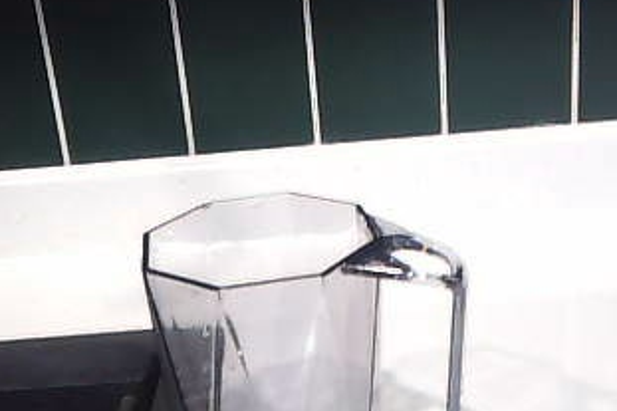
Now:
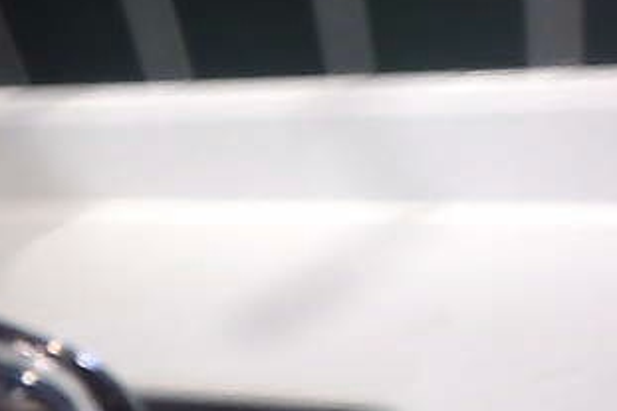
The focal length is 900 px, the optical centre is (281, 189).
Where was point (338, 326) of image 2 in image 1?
hidden
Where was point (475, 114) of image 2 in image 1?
[268, 171]
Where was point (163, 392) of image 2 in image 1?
[73, 335]
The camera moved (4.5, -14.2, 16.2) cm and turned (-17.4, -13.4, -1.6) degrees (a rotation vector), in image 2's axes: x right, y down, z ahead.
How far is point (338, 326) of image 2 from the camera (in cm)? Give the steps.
In image 1: hidden, so can't triangulate
Depth by eye ≈ 32.6 cm
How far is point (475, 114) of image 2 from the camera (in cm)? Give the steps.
In image 1: (268, 171)
Lens distortion: small
Without the rotation = (268, 171) rotated by (17.4, 13.4, 1.6) degrees = (493, -116)
Disparity in y = -116 − 114 = -230 px
Pixels from centre = -116 − 189 = -305 px
Depth = (focal length × move down − pixels from centre × move ahead) ÷ disparity = (900 × (-14.2) − (-305) × 16.2) ÷ (-230) = (-12780 − (-4941)) ÷ (-230) = -7839 ÷ (-230) = 34.1 cm
